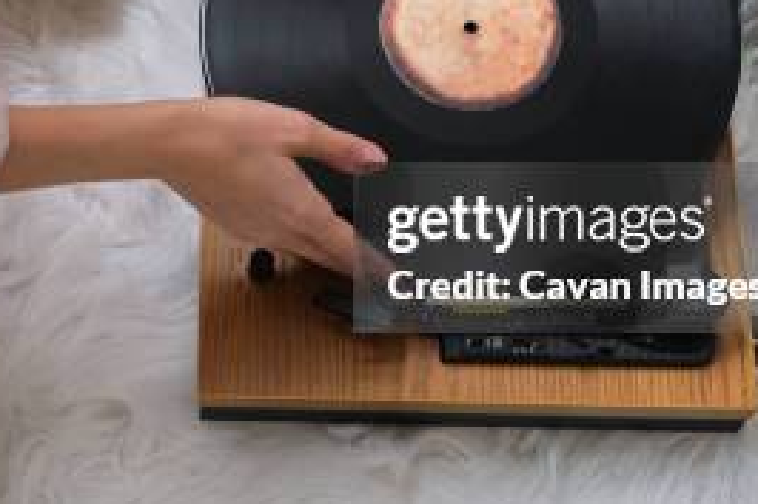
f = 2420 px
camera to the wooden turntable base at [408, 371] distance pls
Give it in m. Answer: 1.436 metres
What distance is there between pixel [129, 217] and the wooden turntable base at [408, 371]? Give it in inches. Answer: 8.7 inches
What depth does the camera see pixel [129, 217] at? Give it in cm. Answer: 155.1 centimetres
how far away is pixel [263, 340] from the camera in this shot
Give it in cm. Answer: 144.2 centimetres
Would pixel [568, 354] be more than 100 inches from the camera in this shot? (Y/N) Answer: N
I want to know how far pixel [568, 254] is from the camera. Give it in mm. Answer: 1354 millimetres
